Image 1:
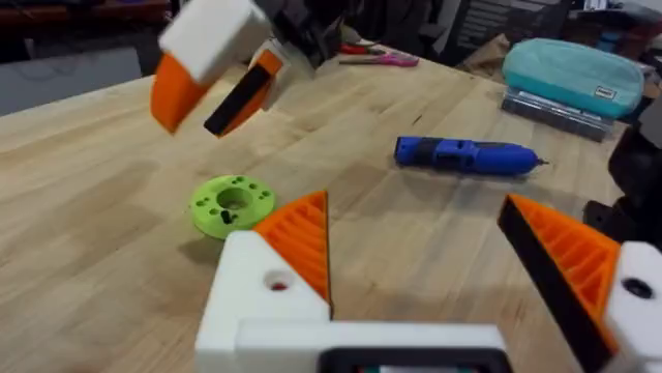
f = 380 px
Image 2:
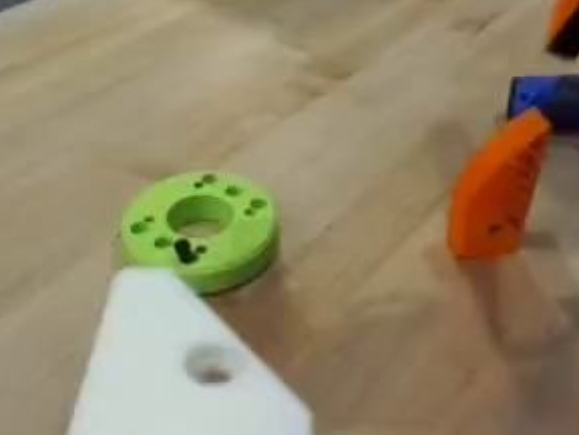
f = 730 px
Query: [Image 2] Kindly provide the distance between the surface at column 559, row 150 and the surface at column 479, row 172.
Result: Close to 15.4 cm.
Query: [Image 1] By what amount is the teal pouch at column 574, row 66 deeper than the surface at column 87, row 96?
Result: The teal pouch at column 574, row 66 sits 13.0 cm further back.
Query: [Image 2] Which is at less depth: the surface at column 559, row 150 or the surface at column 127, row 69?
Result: The surface at column 559, row 150 is in front.
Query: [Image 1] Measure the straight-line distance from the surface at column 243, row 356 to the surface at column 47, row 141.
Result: Around 50.8 cm.
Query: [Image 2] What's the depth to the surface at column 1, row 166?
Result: Maybe 48.7 cm.
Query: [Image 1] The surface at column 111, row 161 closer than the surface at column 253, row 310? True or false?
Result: False.
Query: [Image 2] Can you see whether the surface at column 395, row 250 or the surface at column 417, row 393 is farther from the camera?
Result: Looks like the surface at column 395, row 250.
